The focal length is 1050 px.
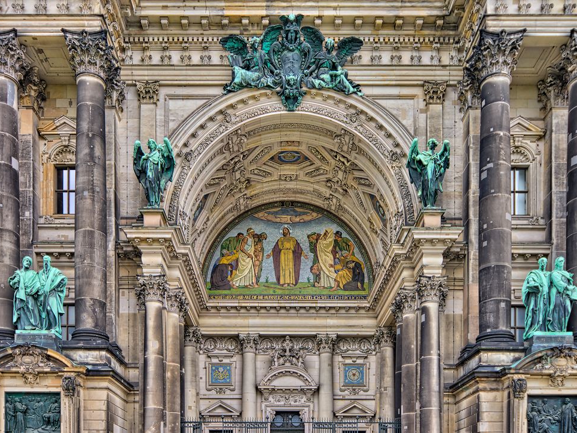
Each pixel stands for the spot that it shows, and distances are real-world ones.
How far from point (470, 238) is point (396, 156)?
350 centimetres

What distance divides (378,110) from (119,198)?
828cm

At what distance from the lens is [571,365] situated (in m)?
26.3

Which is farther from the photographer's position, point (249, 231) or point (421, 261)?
point (249, 231)

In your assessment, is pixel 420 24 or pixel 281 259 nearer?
pixel 420 24

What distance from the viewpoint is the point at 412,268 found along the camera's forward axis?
31.2 meters

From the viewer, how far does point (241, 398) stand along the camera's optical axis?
124ft

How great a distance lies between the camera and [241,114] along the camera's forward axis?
32349 millimetres

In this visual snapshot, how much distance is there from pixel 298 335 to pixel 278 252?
337 cm

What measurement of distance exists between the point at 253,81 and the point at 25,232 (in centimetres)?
815

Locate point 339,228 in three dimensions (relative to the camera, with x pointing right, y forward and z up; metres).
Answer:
(1.92, 39.77, -0.46)

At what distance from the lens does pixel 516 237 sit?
31132 mm

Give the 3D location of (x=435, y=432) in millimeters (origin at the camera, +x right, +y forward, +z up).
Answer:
(4044, 28938, -5943)

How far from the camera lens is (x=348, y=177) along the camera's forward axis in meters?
36.1

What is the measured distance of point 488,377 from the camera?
88.4ft

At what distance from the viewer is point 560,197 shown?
30752mm

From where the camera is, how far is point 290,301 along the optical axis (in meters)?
38.4

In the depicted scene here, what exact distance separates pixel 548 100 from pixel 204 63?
1048 centimetres

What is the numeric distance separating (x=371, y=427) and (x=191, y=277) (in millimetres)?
8674

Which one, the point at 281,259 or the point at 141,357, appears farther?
the point at 281,259

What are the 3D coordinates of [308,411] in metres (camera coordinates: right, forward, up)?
(0.73, 37.59, -6.95)
